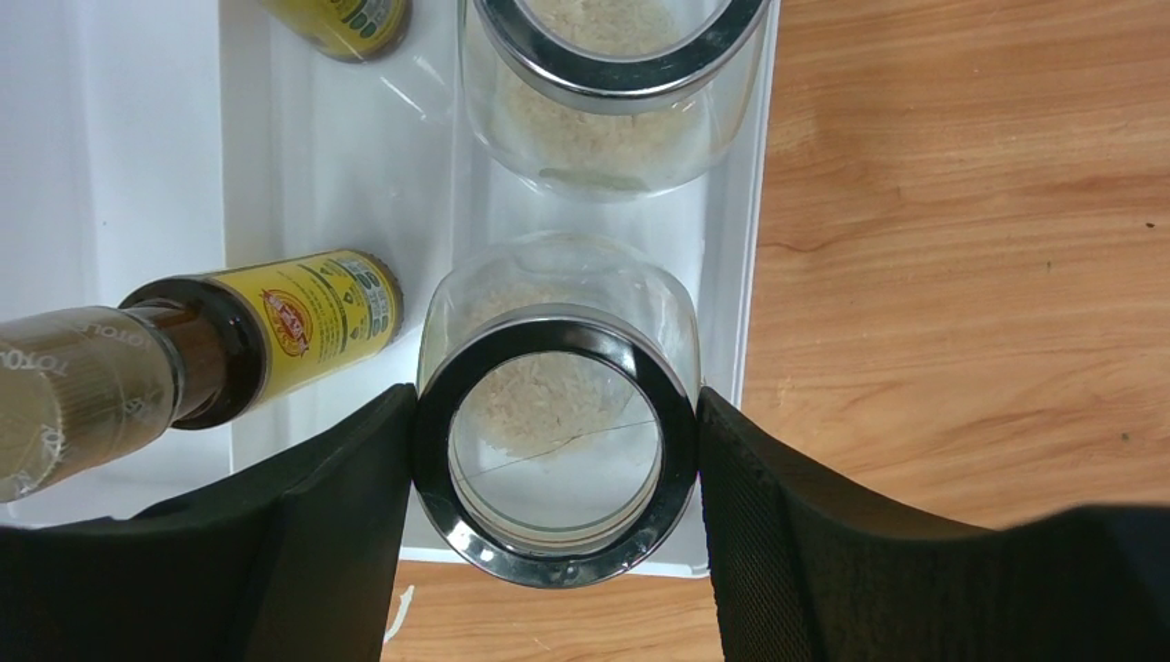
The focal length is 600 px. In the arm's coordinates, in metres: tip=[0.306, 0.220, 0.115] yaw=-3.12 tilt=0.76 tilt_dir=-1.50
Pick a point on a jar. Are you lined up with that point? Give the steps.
Jar: at (551, 312)
Going straight down, the gripper lands at: (555, 405)
Error right in the picture: about 0.001 m
Error up in the picture: about 0.024 m
Picture right, in the arm's axes = (cos(yaw), sin(yaw)) = (cos(-3.12), sin(-3.12)) = (-1.000, -0.022)
Picture up, in the arm's axes = (-sin(yaw), cos(yaw)) = (0.022, -1.000)
Move = error right * picture right + error up * picture up = 0.001 * (-1.000, -0.022) + 0.024 * (0.022, -1.000) = (0.000, -0.024) m
New position = tip + move = (0.306, 0.220) + (0.000, -0.024) = (0.306, 0.196) m
Length of the move = sqrt(0.000^2 + (-0.024)^2) = 0.024 m
Lined up (within 0.02 m)? 0.024 >= 0.02, so no
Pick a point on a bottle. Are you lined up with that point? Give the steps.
Bottle: at (295, 324)
Going straight down, the gripper lands at: (555, 405)
Error right in the picture: about -0.068 m
Error up in the picture: about 0.019 m
Picture right, in the arm's axes = (cos(yaw), sin(yaw)) = (cos(-3.12), sin(-3.12)) = (-1.000, -0.022)
Picture up, in the arm's axes = (-sin(yaw), cos(yaw)) = (0.022, -1.000)
Move = error right * picture right + error up * picture up = -0.068 * (-1.000, -0.022) + 0.019 * (0.022, -1.000) = (0.068, -0.018) m
New position = tip + move = (0.306, 0.220) + (0.068, -0.018) = (0.374, 0.202) m
Length of the move = sqrt(0.068^2 + (-0.018)^2) = 0.070 m
Lined up (within 0.02 m)? 0.070 >= 0.02, so no
